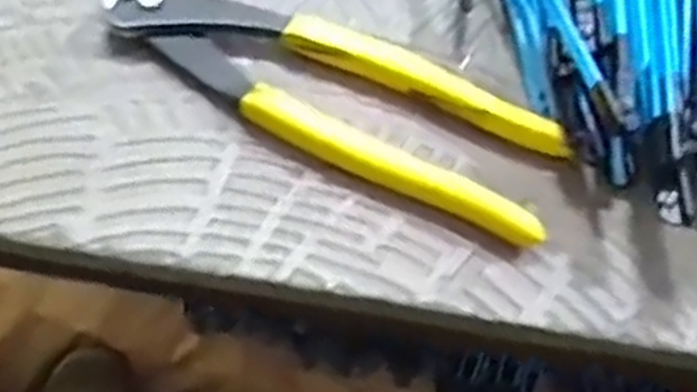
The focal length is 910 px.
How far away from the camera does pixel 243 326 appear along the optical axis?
2.529 ft

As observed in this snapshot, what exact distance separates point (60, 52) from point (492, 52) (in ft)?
0.508

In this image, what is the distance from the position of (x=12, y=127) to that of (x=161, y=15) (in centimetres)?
6.4

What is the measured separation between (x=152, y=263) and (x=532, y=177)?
0.129 m

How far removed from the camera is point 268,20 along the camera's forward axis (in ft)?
1.038

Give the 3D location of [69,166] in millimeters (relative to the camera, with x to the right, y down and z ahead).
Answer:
(-92, -10, 299)

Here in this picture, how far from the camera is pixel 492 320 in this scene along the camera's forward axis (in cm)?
28.3

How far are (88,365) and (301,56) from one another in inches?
24.03

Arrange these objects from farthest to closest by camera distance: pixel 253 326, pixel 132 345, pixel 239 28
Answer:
pixel 132 345
pixel 253 326
pixel 239 28

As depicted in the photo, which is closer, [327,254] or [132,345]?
[327,254]

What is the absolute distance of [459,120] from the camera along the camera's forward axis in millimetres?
314

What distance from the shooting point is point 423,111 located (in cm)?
31.8

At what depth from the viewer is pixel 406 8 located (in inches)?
13.24

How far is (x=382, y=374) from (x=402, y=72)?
57.9 centimetres

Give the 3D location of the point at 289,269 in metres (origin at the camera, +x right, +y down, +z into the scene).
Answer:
(-0.019, 0.023, 0.288)

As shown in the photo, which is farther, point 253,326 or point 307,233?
point 253,326

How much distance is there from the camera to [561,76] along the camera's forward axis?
0.984ft

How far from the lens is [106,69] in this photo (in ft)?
1.045

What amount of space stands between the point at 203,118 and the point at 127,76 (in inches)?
1.25

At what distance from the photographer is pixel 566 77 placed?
299 mm

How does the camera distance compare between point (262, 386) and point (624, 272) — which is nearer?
point (624, 272)

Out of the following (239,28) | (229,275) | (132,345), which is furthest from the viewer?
(132,345)

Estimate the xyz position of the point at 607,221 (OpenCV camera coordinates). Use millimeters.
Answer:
(85, 8, 303)
